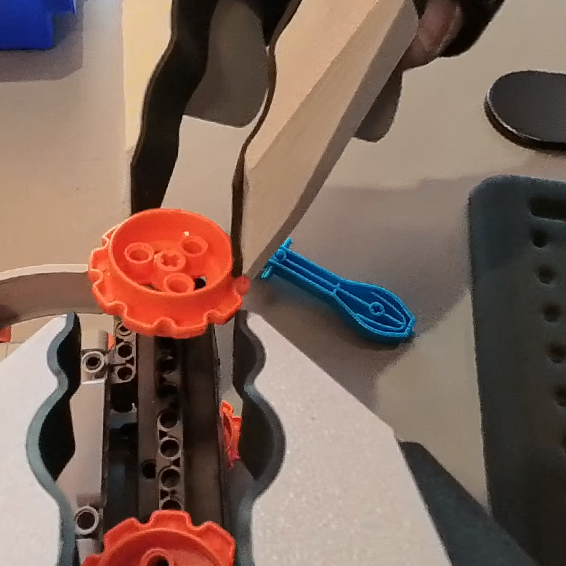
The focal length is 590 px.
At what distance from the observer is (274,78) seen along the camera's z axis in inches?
5.51

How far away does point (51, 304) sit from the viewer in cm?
18.4

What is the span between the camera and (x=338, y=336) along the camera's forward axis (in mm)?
303

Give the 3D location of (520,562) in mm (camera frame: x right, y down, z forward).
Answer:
(29, 36, 76)

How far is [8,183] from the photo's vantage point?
31.9 cm

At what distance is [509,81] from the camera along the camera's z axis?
0.422 metres

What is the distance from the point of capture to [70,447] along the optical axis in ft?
0.328

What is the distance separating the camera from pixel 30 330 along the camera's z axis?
182 mm

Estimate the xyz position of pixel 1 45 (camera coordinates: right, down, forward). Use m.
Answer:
(-0.181, -0.148, 0.371)

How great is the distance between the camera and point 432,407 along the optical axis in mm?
290

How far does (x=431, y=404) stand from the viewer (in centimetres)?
29.1
